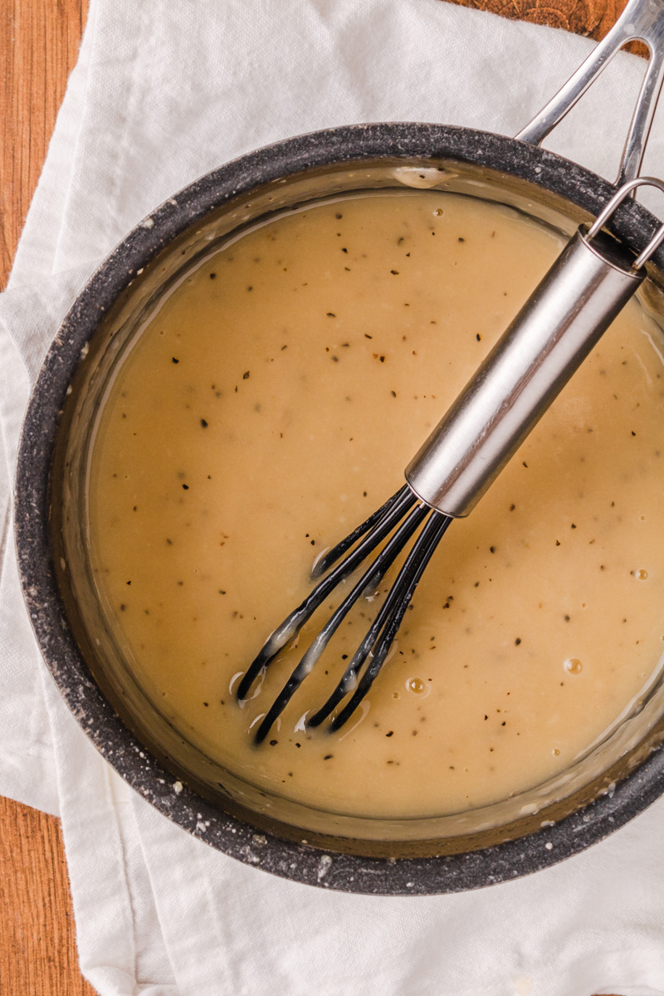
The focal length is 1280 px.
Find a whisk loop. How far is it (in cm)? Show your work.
Location: (384, 619)
Edge pixels: (259, 741), (422, 504)
Size in pixels = sqrt((422 - 259)^2 + (741 - 504)^2) = 288 px
Real size ≈ 7.2 cm
Depth = focal length * real size / size in pixels = 1280 * 7.2 / 288 = 32.0 cm
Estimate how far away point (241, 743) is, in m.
0.331
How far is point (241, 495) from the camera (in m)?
0.323
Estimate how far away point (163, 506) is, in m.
0.324
